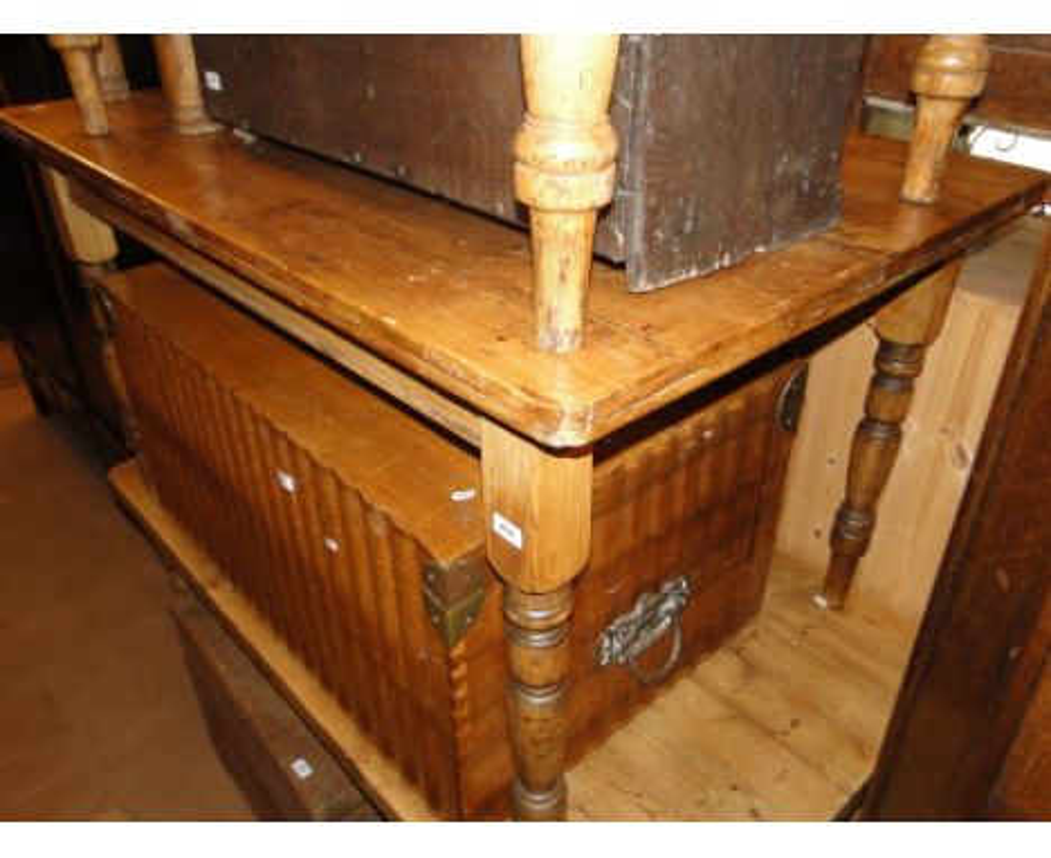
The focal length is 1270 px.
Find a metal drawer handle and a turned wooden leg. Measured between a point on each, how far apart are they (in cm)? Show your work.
Metal drawer handle: at (647, 632), depth ≈ 177.9 cm
Turned wooden leg: at (537, 600), depth ≈ 138.1 cm
Offset across the image ≈ 18.5 cm
Depth offset = 177.9 - 138.1 = 39.8 cm
Total distance = sqrt(offset across the image^2 + depth offset^2) = sqrt(18.5^2 + 39.8^2) = 43.9 cm
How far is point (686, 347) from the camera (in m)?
1.236
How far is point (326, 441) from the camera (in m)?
1.629
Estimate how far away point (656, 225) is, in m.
1.277
